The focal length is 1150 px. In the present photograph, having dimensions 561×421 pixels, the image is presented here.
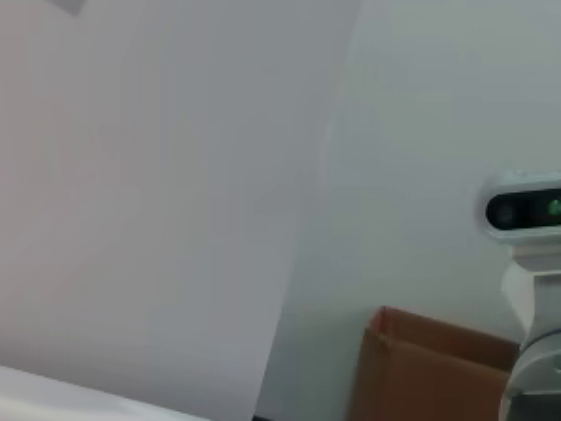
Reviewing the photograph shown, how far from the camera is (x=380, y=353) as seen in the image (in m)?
2.821

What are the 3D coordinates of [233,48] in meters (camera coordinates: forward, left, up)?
(0.810, 0.033, 0.113)

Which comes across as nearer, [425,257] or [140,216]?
[140,216]

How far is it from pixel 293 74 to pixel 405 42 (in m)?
2.268

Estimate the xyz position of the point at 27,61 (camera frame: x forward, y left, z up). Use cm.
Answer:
(80.5, 17.3, 10.2)

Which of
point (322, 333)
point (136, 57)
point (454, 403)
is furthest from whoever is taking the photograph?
point (322, 333)

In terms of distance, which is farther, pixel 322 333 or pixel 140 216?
pixel 322 333

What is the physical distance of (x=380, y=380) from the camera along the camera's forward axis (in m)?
2.766

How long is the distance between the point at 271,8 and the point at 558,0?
2347mm

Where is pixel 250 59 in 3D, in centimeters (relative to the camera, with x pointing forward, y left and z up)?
(81.3, 2.1, 10.5)

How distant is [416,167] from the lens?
3.098 metres

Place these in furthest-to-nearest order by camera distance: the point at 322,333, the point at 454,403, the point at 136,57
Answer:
the point at 322,333 > the point at 454,403 > the point at 136,57

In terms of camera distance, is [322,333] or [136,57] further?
[322,333]

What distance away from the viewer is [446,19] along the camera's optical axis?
3.020 meters

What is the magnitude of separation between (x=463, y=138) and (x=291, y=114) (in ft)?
7.575

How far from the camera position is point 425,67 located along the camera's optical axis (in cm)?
304.6

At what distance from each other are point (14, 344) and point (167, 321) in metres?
0.112

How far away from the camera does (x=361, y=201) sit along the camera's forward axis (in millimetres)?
3125

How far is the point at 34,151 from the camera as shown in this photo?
817 mm

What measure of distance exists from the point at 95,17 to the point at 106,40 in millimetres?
17

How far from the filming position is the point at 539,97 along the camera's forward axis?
120.12 inches

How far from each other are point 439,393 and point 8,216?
6.683 ft

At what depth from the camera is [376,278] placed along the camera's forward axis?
315.4cm
